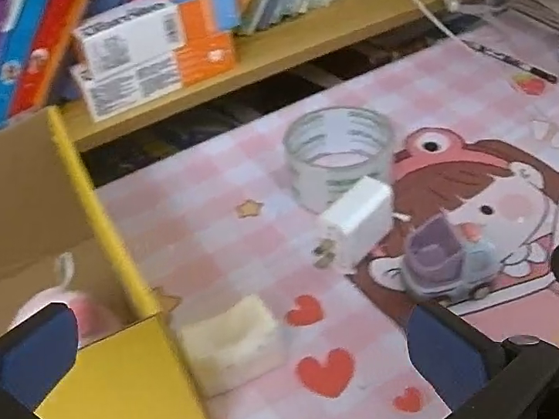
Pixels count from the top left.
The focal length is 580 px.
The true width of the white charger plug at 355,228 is 5.9 cm.
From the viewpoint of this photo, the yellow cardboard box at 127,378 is 22.6 cm away.
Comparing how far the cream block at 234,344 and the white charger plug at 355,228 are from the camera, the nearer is the cream block.
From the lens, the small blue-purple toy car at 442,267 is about 31.3 cm away.
